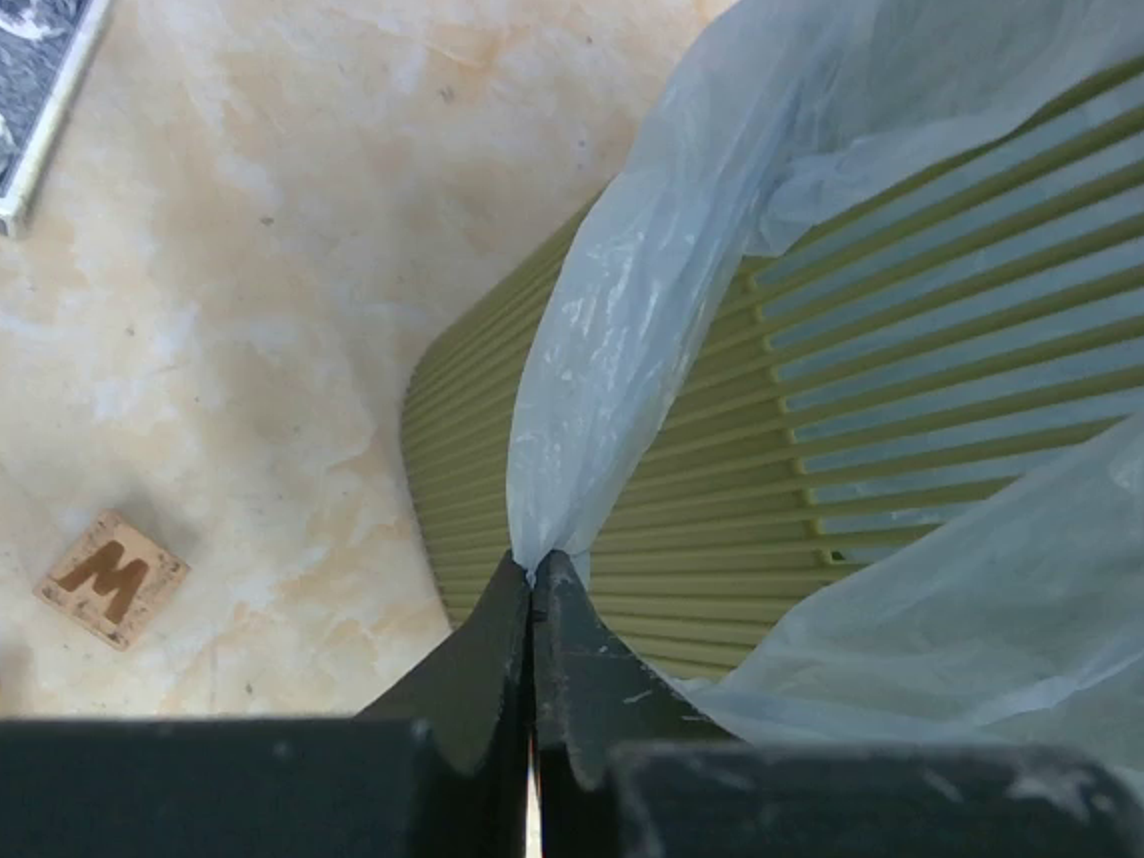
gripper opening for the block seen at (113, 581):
2.9 cm
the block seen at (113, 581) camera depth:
24.2 cm
